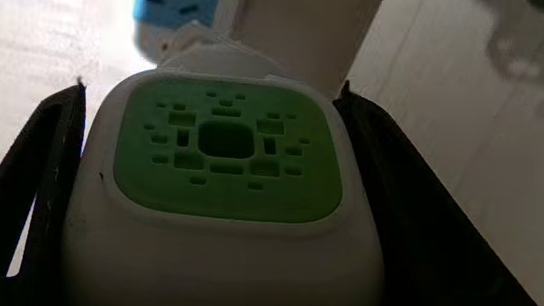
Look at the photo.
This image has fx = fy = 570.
point (491, 105) distance from viewpoint: 118 cm.
camera proximity point (12, 39) vs point (167, 119): Point (167, 119).
point (500, 73) depth estimate: 115 cm.
point (391, 44) depth (from camera): 113 cm.
distance from point (500, 73) to point (391, 44): 20 cm.
more distant: point (47, 219) or point (452, 39): Point (452, 39).
point (167, 119) to point (452, 39) straight line: 110 cm.
point (491, 105) ↔ point (47, 219) distance: 119 cm.
